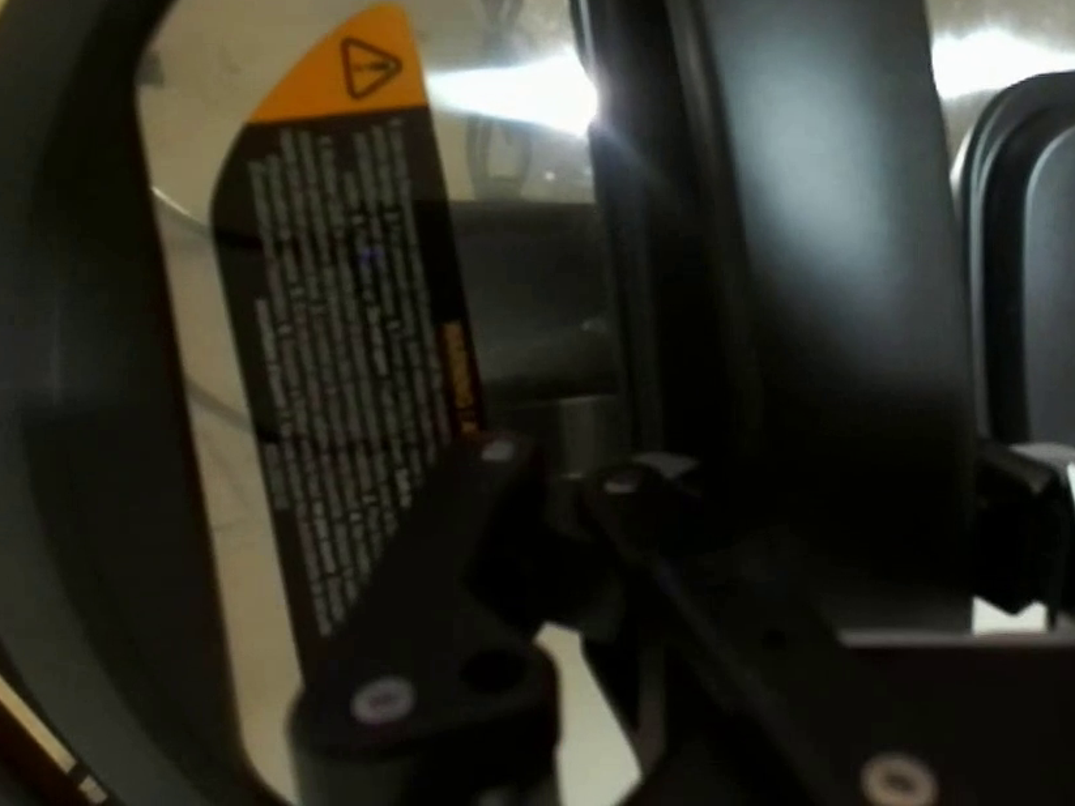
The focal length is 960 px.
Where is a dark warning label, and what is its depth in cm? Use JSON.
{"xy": [328, 209], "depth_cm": 14.3}
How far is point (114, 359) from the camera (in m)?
0.14
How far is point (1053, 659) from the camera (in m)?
0.09
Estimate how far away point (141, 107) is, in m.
0.14
